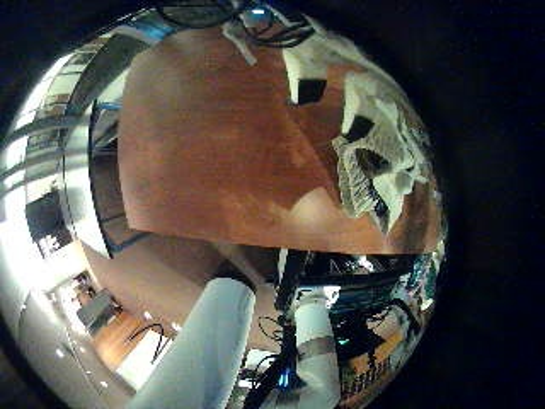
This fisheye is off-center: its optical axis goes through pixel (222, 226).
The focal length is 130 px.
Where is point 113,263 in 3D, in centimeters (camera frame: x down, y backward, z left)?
(77.2, -211.8, 228.3)

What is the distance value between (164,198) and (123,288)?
11.802 feet

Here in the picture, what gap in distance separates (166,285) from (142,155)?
6.013 feet

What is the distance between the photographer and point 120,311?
136.95 inches

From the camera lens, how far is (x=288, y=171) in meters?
0.17

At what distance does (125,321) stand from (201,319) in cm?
478.5

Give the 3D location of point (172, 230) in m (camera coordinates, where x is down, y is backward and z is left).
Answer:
(0.009, -0.272, 0.108)

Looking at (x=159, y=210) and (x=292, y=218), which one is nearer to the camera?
(x=292, y=218)

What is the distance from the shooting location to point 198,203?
0.752 feet

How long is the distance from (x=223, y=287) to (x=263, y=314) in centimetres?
77.5

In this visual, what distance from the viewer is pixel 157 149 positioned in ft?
0.70

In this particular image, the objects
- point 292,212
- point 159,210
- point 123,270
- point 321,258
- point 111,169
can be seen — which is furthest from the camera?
point 123,270

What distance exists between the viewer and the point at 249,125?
158 millimetres

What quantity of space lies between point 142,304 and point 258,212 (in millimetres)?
3416

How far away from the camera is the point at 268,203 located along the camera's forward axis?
192 mm

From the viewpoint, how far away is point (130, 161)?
0.806 feet

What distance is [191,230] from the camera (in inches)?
10.06

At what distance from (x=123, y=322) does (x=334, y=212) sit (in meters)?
5.62

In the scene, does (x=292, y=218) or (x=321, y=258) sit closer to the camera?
(x=292, y=218)

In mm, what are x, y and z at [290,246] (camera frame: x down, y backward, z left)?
(34, -203, -119)

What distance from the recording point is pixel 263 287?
1.14 metres

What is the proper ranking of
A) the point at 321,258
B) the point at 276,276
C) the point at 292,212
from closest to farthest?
the point at 292,212 → the point at 321,258 → the point at 276,276
